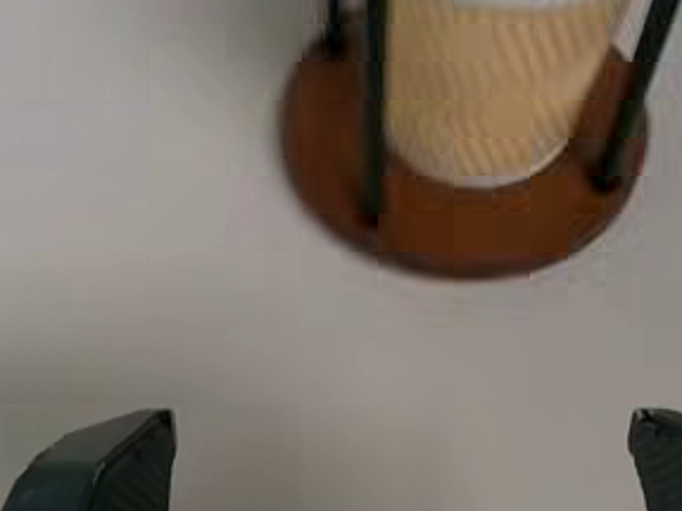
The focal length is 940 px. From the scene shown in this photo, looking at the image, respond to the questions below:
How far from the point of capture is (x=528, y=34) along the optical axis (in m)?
0.210

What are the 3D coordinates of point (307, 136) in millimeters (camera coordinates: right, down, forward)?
(-9, -32, 266)

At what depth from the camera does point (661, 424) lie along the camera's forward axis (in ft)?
0.321

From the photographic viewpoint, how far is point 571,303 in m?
0.244

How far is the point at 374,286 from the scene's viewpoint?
248mm

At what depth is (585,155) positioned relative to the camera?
26.2cm

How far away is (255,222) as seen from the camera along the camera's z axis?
260 millimetres

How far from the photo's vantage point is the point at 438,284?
249 mm

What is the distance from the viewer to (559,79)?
227 mm

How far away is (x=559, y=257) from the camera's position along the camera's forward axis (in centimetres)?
24.9
